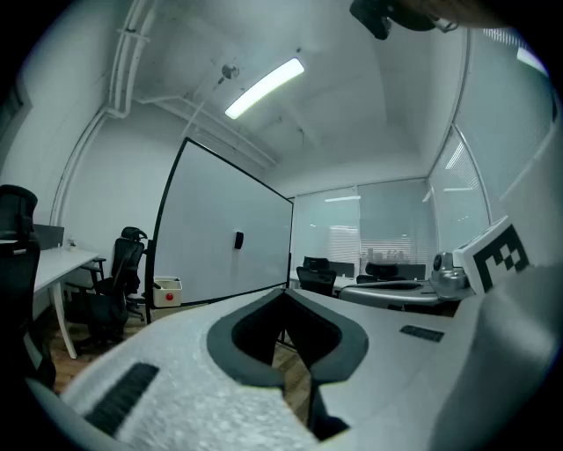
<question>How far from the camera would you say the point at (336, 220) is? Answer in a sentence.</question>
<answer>I'd say 7.3 feet.</answer>
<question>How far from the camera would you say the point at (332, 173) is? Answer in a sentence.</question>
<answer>I'd say 7.9 feet.</answer>
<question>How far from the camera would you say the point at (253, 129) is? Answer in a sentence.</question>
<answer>I'd say 7.9 feet.</answer>
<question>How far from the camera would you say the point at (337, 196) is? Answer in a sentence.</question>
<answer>I'd say 7.5 feet.</answer>
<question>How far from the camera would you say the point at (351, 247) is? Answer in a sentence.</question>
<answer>I'd say 6.6 feet.</answer>
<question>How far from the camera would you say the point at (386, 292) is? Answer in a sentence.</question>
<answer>I'd say 0.3 feet.</answer>
